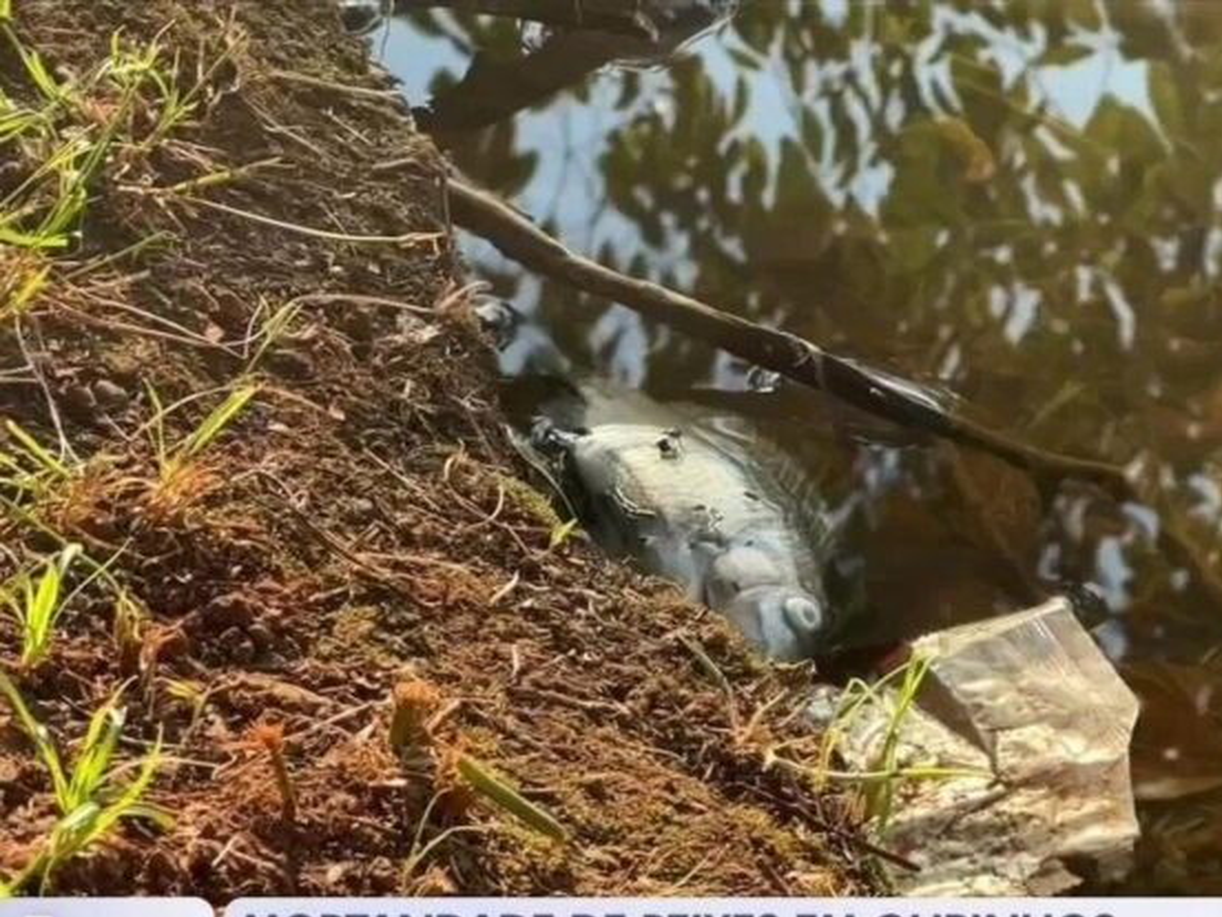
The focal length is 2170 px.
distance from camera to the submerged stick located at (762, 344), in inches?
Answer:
60.5
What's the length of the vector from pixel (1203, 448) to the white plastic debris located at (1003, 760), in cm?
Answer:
27.9
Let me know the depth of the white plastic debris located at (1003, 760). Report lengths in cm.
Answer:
138.9
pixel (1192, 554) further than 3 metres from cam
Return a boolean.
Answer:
false
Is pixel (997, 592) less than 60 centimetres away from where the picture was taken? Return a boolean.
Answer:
false
